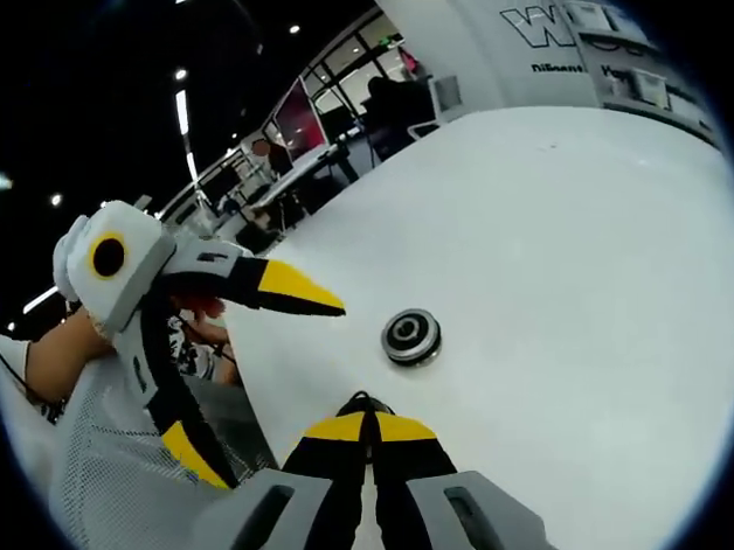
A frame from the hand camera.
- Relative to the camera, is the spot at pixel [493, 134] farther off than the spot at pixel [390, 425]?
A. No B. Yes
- B.
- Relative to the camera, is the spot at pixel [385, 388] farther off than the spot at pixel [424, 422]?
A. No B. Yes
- B.
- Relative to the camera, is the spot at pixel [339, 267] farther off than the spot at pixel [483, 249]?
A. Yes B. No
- A.
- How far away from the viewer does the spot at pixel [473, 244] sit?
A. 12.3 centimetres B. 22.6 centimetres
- B.
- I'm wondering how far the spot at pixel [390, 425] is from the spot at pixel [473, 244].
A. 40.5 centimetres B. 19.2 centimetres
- B.
